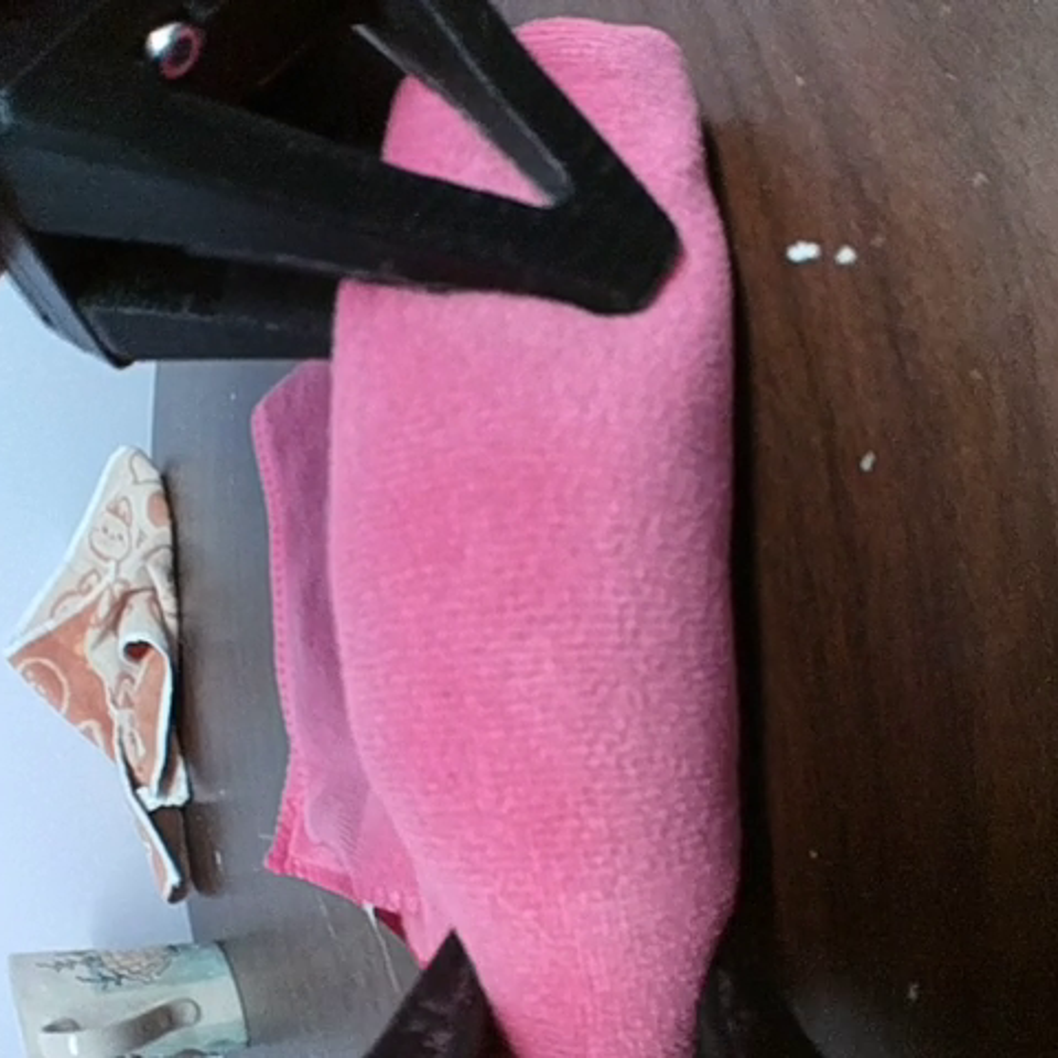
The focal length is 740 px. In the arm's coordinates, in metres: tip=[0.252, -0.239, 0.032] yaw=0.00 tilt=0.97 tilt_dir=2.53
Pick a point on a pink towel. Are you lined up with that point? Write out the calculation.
Pink towel: at (512, 706)
Going straight down, the gripper lands at: (701, 896)
Offset right in the picture ~ 0.009 m (as if seen from straight overhead; perspective puts the point's pixel left of the landing spot)
Offset up in the picture ~ 0.036 m
Picture right, in the arm's axes = (cos(yaw), sin(yaw)) = (cos(0.00), sin(0.00)) = (1.000, 0.000)
Picture up, in the arm's axes = (-sin(yaw), cos(yaw)) = (0.000, 1.000)
Move = offset right * picture right + offset up * picture up = 0.009 * (1.000, 0.000) + 0.036 * (0.000, 1.000) = (0.009, 0.036) m
New position = tip + move = (0.252, -0.239) + (0.009, 0.036) = (0.261, -0.203) m
Distance to move = sqrt(0.009**2 + 0.036**2) = 0.037 m
Lined up (within 0.02 m)? 0.037 >= 0.02, so no
